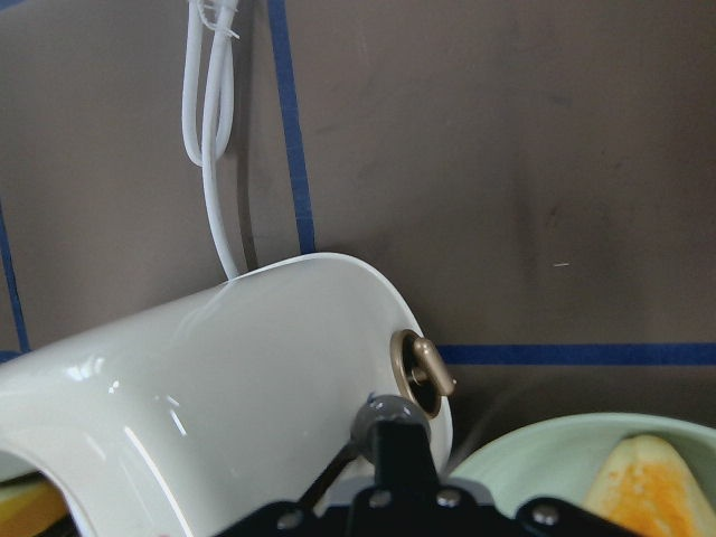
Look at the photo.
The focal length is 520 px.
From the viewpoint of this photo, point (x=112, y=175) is 323mm away.
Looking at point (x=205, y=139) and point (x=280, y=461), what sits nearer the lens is point (x=280, y=461).
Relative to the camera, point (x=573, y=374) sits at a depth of 240mm.
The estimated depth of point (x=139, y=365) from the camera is 136mm.
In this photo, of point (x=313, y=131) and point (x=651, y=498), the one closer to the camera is point (x=651, y=498).
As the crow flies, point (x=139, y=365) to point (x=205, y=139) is 163mm.
